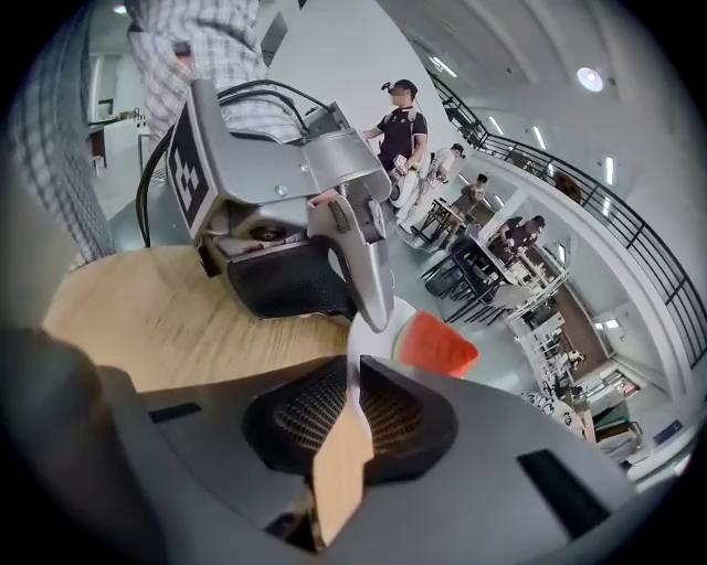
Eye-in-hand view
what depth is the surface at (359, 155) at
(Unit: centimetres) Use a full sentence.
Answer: The distance from the camera to the surface at (359, 155) is 10.2 cm.
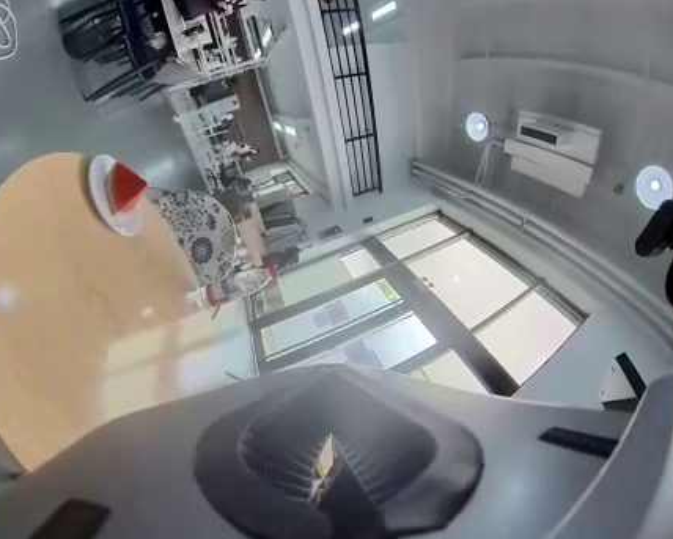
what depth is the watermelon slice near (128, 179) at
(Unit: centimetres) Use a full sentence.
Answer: The distance from the camera to the watermelon slice near (128, 179) is 29.0 cm.
